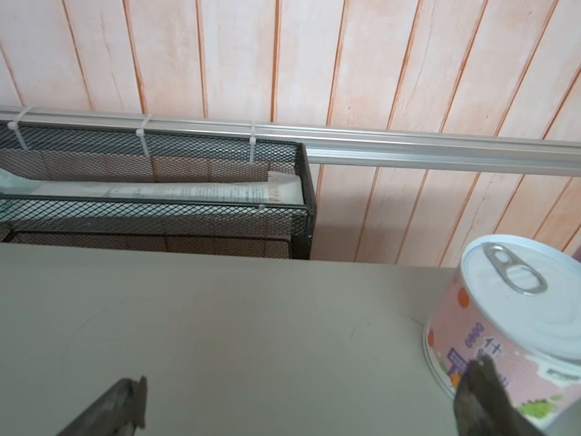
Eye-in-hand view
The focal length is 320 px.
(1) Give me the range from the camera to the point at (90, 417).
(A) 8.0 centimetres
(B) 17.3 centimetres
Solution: (A)
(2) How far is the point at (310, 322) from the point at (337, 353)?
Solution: 2.4 centimetres.
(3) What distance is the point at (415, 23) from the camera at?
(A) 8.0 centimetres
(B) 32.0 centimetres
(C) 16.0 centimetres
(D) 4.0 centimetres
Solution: (B)
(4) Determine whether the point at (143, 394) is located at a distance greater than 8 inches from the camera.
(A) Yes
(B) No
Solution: (B)
